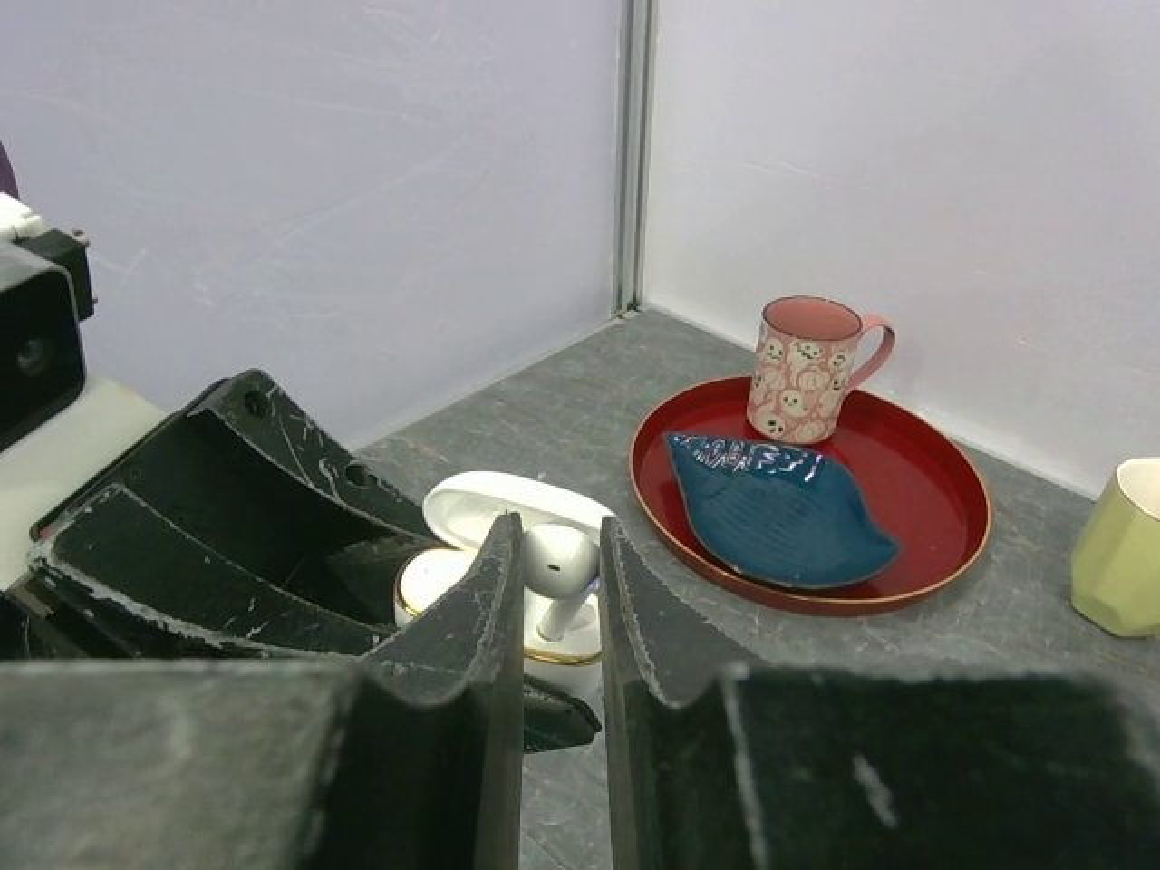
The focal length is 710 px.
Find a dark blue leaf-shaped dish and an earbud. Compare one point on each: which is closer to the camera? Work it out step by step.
Dark blue leaf-shaped dish: pixel (780, 512), depth ~ 57.9 cm
Earbud: pixel (562, 557), depth ~ 13.8 cm
Depths: 13.8 < 57.9
Closer to the camera: earbud
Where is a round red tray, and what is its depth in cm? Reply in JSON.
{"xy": [925, 490], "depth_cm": 63.0}
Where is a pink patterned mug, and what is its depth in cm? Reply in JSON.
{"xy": [807, 345], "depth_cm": 60.5}
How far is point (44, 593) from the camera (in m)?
0.147
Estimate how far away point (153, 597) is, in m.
0.147
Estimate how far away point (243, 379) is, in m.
0.187
